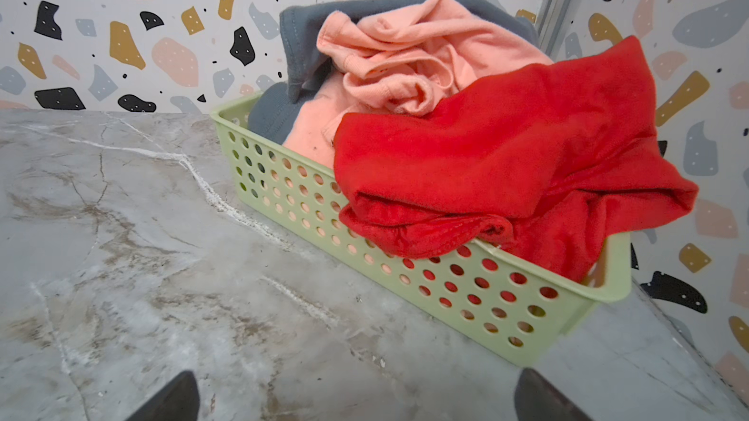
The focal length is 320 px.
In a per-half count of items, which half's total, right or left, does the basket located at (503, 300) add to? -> right
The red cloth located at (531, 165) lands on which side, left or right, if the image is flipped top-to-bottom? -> right
